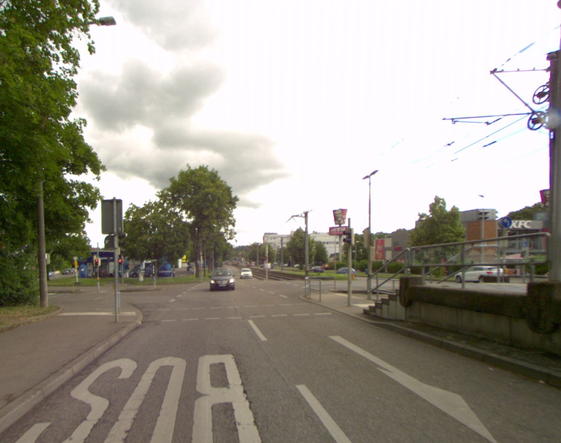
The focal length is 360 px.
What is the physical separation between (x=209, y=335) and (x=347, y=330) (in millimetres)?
3500

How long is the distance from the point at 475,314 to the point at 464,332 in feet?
1.63

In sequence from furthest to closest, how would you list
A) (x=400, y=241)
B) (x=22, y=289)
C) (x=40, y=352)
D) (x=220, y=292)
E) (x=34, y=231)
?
(x=400, y=241)
(x=220, y=292)
(x=34, y=231)
(x=22, y=289)
(x=40, y=352)

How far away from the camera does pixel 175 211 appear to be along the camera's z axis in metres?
42.1

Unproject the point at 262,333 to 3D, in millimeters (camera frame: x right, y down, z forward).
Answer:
(-477, 2818, 8834)

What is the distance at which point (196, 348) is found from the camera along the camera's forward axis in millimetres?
7152

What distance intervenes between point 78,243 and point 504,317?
44.2 meters

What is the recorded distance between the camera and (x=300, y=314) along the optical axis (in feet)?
39.3

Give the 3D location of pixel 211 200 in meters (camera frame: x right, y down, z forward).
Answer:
(-8.43, -2.54, 42.42)

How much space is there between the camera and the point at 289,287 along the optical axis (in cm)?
2640

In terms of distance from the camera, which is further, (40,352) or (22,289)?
(22,289)

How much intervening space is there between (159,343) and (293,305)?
7.74m

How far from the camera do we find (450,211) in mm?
44594

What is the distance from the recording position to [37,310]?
1181 cm

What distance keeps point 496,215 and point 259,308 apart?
56.3 meters

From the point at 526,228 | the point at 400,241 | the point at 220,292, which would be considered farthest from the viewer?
the point at 400,241

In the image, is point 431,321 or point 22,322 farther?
point 22,322

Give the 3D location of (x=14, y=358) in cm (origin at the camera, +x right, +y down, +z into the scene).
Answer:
(-481, 244, 540)

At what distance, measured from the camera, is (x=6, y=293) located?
11332 millimetres

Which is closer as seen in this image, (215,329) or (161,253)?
(215,329)

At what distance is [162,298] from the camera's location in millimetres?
19351

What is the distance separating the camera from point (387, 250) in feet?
250

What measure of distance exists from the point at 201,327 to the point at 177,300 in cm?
887
